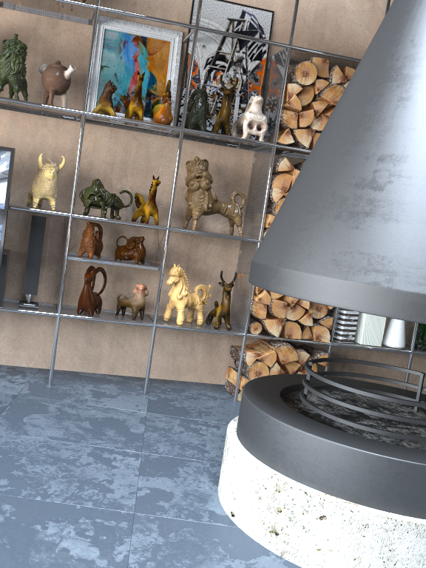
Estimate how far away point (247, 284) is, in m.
4.043
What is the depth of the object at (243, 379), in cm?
413.6
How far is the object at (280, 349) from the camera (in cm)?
414.3
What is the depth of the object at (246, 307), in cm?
410.2
